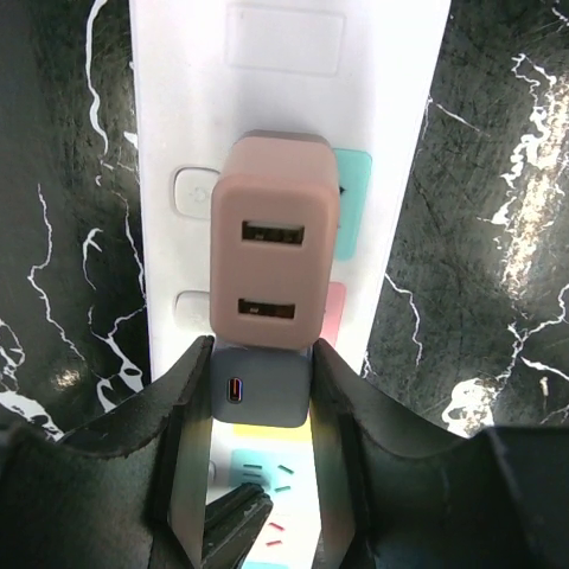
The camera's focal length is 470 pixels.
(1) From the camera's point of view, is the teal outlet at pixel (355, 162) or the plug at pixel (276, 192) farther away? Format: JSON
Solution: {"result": "teal outlet"}
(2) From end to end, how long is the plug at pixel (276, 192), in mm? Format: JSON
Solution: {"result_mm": 55}
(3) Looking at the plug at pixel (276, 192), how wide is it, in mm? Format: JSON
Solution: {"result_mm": 28}
